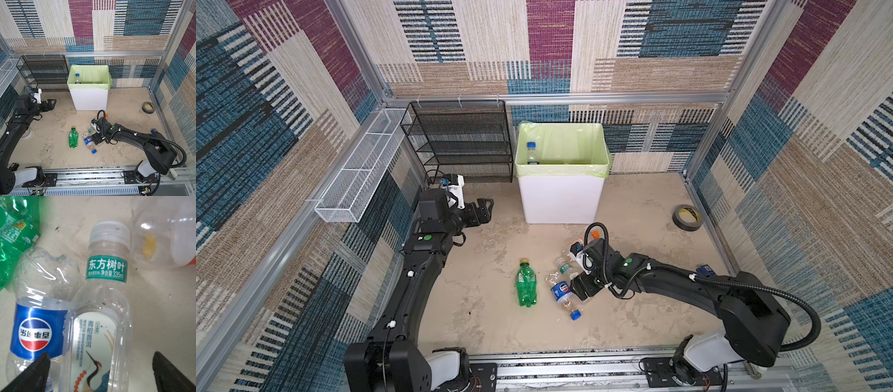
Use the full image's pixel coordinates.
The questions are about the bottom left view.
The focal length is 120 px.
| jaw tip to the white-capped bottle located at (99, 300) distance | 5 cm |
